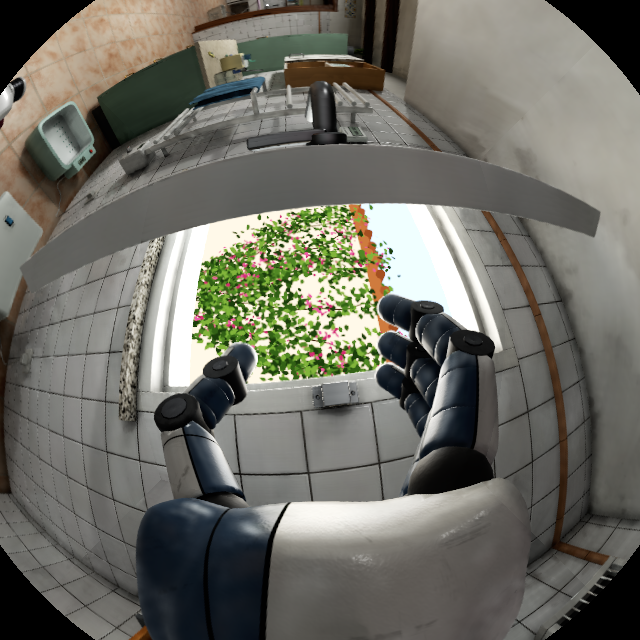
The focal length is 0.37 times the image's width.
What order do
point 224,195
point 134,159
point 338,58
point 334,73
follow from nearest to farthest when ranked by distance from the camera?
point 224,195 < point 134,159 < point 334,73 < point 338,58

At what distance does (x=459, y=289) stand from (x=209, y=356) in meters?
1.497

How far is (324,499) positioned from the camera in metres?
0.262

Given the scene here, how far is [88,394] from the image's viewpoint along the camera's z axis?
0.310 meters

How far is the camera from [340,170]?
10.3 centimetres

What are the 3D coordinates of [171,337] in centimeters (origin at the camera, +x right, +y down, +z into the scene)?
(-29.0, 3.4, 39.6)

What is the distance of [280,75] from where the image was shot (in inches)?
49.84

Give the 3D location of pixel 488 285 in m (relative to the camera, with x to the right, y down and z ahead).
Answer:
(0.338, -0.069, 0.386)

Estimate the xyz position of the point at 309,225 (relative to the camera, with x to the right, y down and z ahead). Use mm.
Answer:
(-83, -750, 1767)

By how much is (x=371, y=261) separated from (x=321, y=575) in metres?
1.699

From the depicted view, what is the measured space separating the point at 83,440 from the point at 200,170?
58.3cm

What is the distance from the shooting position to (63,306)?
1.304 ft

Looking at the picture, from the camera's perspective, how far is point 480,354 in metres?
0.063

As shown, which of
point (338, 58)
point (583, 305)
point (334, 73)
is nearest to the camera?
point (583, 305)

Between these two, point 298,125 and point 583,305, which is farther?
point 298,125

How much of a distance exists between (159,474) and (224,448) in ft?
0.473

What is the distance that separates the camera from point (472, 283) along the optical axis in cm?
41.5

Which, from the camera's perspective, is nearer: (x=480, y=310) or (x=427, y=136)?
(x=480, y=310)

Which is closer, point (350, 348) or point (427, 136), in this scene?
point (427, 136)

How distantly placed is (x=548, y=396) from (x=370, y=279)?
4.558 ft

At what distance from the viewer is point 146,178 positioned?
59.3cm

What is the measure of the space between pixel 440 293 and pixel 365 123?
6.244 ft

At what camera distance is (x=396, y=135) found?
62.8cm
